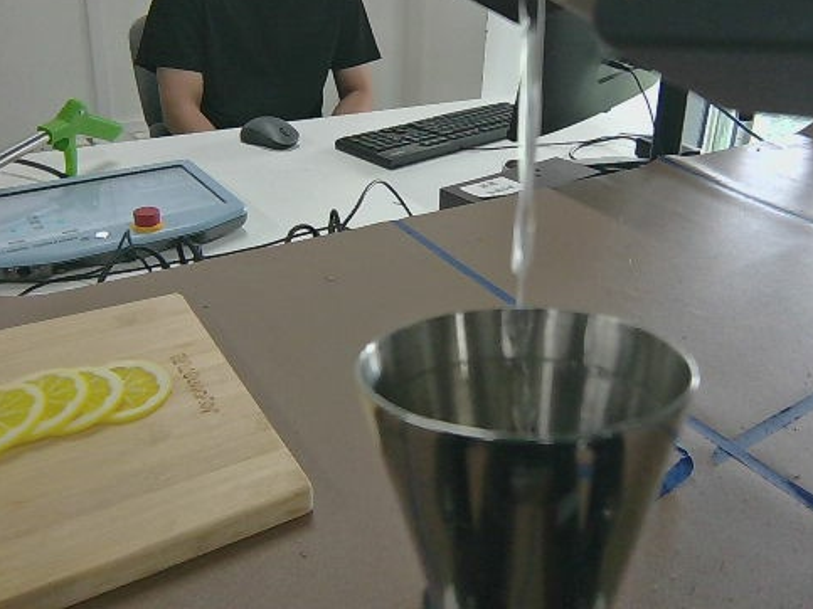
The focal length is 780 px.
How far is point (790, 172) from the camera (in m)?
1.003
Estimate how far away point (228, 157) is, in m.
1.237
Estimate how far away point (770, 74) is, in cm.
11.0
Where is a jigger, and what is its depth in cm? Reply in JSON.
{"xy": [483, 465], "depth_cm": 18.4}
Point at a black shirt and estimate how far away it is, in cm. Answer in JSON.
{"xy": [263, 37], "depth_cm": 168.6}
